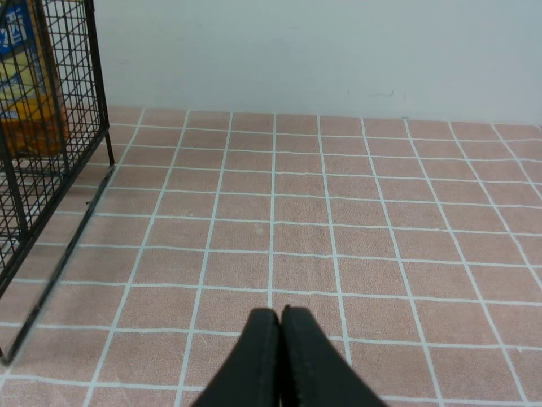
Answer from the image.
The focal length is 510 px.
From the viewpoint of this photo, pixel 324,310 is 13.6 inches away.
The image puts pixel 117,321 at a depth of 12.8 inches.
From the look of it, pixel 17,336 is 12.2 inches from the camera.
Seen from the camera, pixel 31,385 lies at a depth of 11.2 inches.
